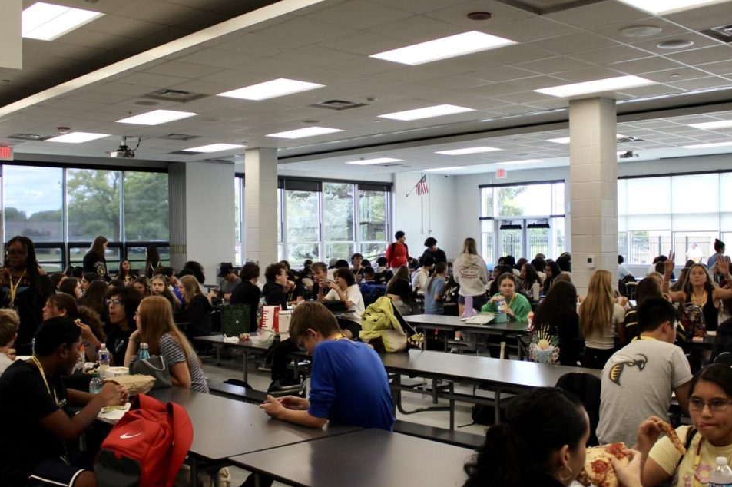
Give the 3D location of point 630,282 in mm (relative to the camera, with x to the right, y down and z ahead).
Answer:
(4321, 633, 12280)

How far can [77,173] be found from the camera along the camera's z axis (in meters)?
15.9

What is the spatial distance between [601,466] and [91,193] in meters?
15.5

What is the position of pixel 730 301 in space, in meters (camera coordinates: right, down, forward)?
(2.89, 0.46, 5.95)

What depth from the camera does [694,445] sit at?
256 centimetres

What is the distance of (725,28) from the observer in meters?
6.45

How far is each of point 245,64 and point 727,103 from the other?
21.3ft

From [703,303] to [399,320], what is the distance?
3059 mm

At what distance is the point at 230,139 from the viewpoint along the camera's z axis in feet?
42.6

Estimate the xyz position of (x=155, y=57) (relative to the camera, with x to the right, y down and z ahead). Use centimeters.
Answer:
(-199, -175, 719)

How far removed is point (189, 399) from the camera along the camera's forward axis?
4.20 metres

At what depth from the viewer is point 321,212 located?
20177mm

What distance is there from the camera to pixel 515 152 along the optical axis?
15.5 meters

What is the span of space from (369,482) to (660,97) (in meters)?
8.73

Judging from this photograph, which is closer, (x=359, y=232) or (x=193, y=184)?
(x=193, y=184)

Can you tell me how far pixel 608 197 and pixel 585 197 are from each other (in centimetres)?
29

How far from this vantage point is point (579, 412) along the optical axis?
1716 mm

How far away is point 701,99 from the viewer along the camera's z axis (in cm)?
1005

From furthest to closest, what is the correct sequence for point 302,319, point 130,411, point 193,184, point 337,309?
1. point 193,184
2. point 337,309
3. point 302,319
4. point 130,411

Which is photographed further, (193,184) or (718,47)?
(193,184)

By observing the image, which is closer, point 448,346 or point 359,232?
point 448,346

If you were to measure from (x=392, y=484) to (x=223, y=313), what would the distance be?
5289 mm

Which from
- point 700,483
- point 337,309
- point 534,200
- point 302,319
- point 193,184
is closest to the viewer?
point 700,483
